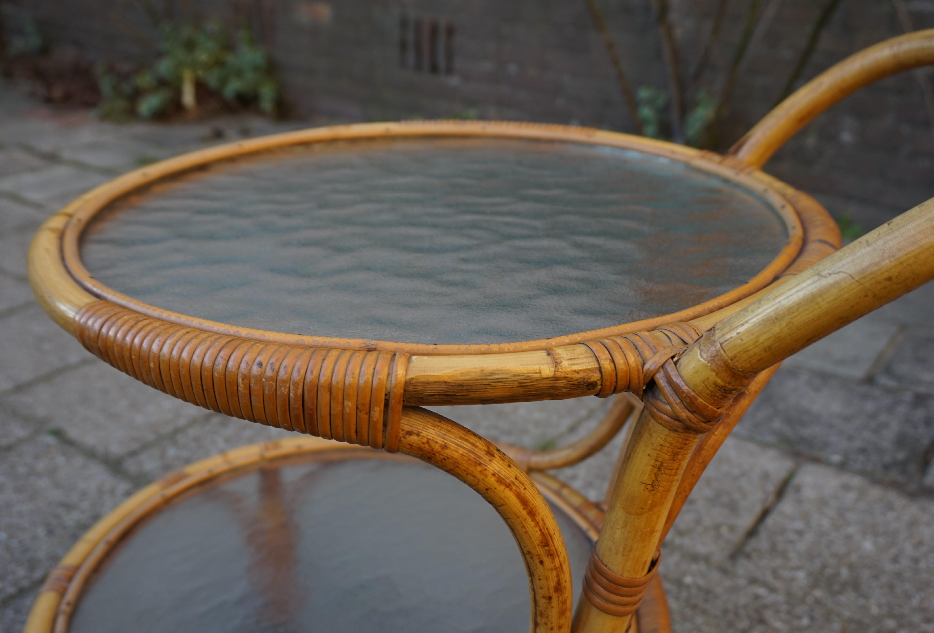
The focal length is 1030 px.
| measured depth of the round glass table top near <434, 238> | 67.8 cm |
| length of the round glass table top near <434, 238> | 45.9 cm |
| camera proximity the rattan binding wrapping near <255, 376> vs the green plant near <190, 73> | the rattan binding wrapping |
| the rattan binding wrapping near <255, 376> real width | 3.9 cm |
